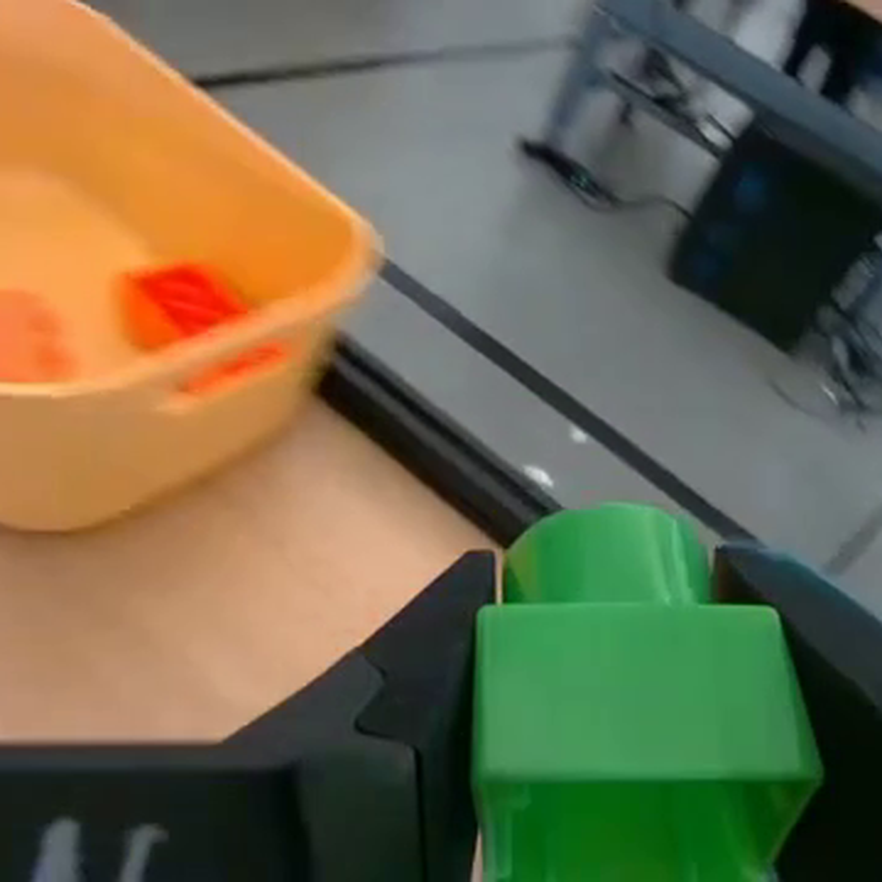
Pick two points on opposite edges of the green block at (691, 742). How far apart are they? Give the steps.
Physical span ≈ 3.1 cm
Edges: (476, 742), (812, 742)
Apparent span = 812 - 476 = 336 px
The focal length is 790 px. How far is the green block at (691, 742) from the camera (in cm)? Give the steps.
Distance from the camera = focal length * physical span / apparent span = 790 * 3.1 / 336 = 7.3 cm
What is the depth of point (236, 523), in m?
0.268
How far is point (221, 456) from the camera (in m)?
0.265
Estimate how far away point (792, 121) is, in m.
1.943
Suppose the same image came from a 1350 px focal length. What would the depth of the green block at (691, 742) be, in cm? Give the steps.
Distance from the camera = focal length * physical span / apparent span = 1350 * 3.1 / 336 = 12.5 cm
